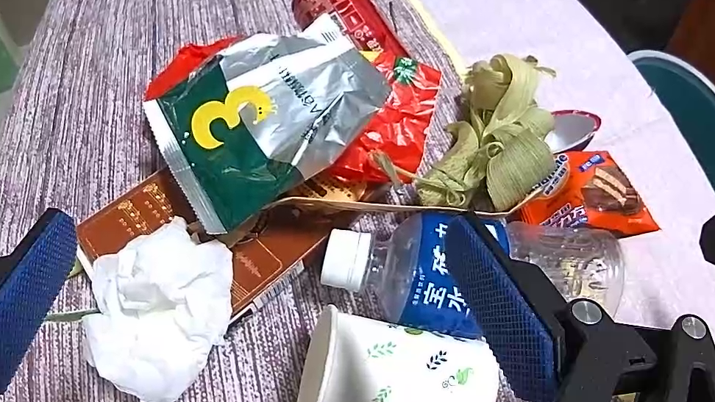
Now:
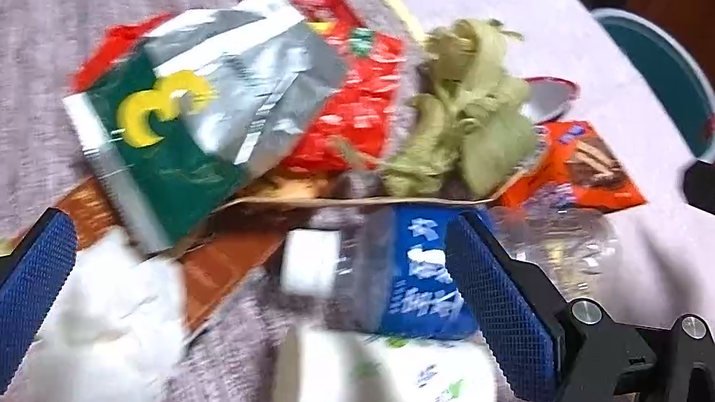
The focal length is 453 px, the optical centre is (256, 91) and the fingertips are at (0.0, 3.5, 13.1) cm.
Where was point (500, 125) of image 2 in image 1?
[521, 148]
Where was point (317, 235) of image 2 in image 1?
[353, 235]
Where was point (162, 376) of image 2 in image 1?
[208, 344]
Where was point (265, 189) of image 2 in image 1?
[313, 194]
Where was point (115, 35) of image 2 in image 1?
[184, 53]
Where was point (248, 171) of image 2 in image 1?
[298, 174]
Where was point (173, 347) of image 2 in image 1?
[220, 320]
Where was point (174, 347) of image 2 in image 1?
[221, 321]
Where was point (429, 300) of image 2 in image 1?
[444, 295]
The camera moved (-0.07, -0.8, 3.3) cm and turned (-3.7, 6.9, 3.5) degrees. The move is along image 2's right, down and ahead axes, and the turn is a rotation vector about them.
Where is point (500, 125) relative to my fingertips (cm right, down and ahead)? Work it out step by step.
Match in image 1: (521, 148)
Lens distortion: too large to triangulate
Estimated depth ~ 19.5 cm
Right of the camera ~ 11.8 cm
Down from the camera ~ 1.6 cm
From the fingertips = (right, down, depth) - fingertips = (11.8, 1.6, 19.5) - (0.0, 3.5, 13.1) = (11.8, -1.9, 6.4) cm
Would the fingertips close on that exact spot? no
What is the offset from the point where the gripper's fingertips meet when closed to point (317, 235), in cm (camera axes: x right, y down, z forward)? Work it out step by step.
Match in image 1: (353, 235)
Lens distortion: small
Corrected for the turn = (353, 235) rotated by (3.7, -6.9, -3.5) degrees = (303, 197)
Disparity in y = 197 - 235 = -38 px
Pixels from centre = 197 - 91 = 106 px
Depth = (focal length * move down - pixels from centre * move ahead) / disparity = (453 * (-0.8) - 106 * 3.3) / (-38) = (-362.4 - 349.8) / (-38) = -712.2 / (-38) = 18.7 cm
Right of the camera ~ 2.6 cm
Down from the camera ~ 6.2 cm
From the fingertips = (right, down, depth) - fingertips = (2.6, 6.2, 18.7) - (0.0, 3.5, 13.1) = (2.6, 2.7, 5.6) cm
Would the fingertips close on that exact spot? no
